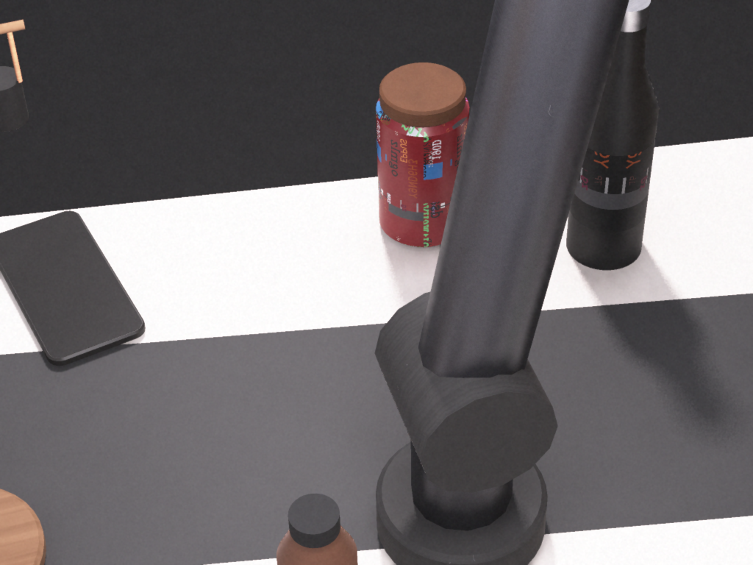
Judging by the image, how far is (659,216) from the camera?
51.45 inches

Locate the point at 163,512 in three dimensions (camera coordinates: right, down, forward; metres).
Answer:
(-0.145, 0.157, 1.097)

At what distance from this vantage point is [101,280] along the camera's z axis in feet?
4.11

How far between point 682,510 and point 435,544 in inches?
7.09

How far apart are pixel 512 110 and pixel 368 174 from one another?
1843 millimetres

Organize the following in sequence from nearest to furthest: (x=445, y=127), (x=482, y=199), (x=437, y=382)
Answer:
(x=482, y=199), (x=437, y=382), (x=445, y=127)

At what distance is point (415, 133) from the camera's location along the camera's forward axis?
3.943 feet

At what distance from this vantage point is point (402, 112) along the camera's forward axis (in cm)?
119.4

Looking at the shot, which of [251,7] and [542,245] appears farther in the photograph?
[251,7]

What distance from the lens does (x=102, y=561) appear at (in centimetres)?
106.8

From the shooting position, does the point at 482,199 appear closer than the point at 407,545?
Yes

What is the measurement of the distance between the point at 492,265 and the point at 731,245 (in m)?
0.45

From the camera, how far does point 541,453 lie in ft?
3.22

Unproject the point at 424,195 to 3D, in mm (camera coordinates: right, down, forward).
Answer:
(37, -67, 1241)

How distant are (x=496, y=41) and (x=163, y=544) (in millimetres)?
446

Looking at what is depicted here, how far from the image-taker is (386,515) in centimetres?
104.8

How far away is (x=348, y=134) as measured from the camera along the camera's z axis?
2741 mm
